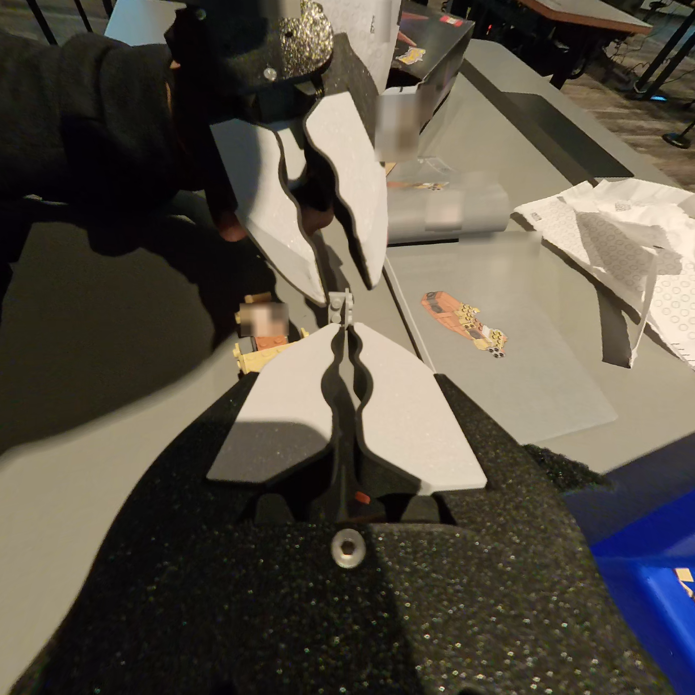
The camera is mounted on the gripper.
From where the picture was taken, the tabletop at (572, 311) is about 0.259 m away.
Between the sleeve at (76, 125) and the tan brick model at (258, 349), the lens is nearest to the tan brick model.
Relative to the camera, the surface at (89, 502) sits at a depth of 0.144 m.
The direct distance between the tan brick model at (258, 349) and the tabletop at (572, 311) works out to 0.270 m.
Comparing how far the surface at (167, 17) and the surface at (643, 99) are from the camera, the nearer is the surface at (167, 17).
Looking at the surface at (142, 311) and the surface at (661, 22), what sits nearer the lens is the surface at (142, 311).
